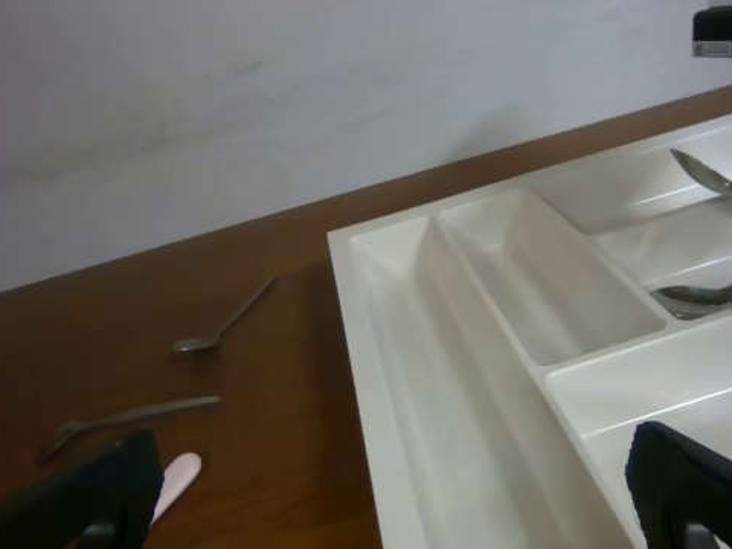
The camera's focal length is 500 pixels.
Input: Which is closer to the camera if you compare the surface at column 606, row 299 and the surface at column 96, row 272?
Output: the surface at column 606, row 299
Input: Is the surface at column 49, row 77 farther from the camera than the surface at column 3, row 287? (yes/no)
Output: no
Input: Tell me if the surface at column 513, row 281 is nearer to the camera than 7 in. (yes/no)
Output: no
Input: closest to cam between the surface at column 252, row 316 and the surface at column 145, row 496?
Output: the surface at column 145, row 496
